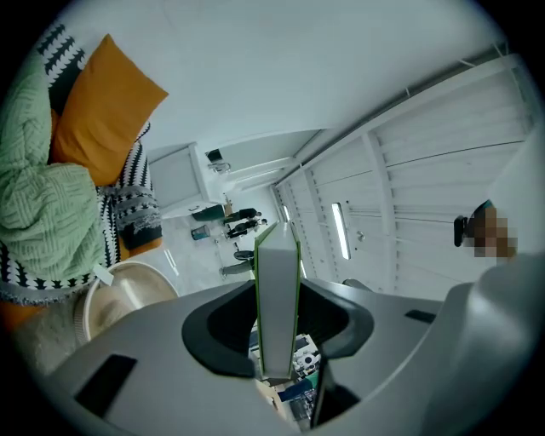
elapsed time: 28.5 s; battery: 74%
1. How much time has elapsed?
28.5 s
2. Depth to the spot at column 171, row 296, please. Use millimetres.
558 millimeters
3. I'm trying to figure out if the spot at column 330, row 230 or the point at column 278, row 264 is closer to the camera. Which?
the point at column 278, row 264
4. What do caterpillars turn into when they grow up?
Caterpillars turn into butterflies or moths.
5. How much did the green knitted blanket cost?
I can't tell what the blanket cost from a photo.
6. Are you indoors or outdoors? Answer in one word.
Indoors
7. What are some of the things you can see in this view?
An orange pillow, a green knitted blanket, a black-and-white patterned textile, a round bin and ceiling lights
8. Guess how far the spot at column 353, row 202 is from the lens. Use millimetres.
2115 millimeters
